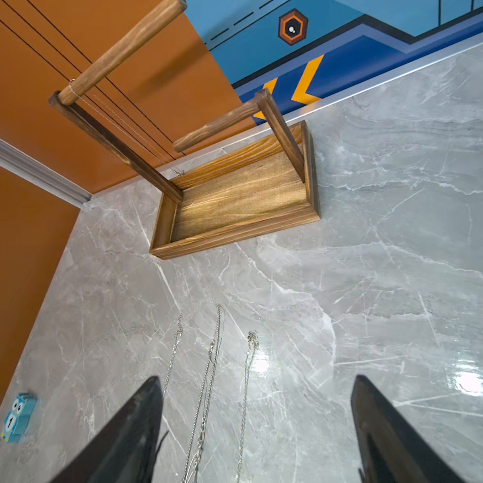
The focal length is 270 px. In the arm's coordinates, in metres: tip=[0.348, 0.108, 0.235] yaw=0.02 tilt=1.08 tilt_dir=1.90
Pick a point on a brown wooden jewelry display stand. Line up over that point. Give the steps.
Brown wooden jewelry display stand: pixel (250, 193)
Going straight down, the gripper lands at: (373, 402)
Error right in the image ~ -0.140 m
Error up in the image ~ 0.292 m
Image right, in the arm's axes = (cos(yaw), sin(yaw)) = (cos(0.02), sin(0.02)) = (1.000, 0.020)
Image up, in the arm's axes = (-sin(yaw), cos(yaw)) = (-0.020, 1.000)
Move = error right * image right + error up * image up = -0.140 * (1.000, 0.020) + 0.292 * (-0.020, 1.000) = (-0.146, 0.289) m
New position = tip + move = (0.348, 0.108) + (-0.146, 0.289) = (0.202, 0.397) m
Distance to move = sqrt((-0.146)**2 + 0.289**2) = 0.324 m
Lined up before the move (within 0.02 m)? 0.324 >= 0.02, so no
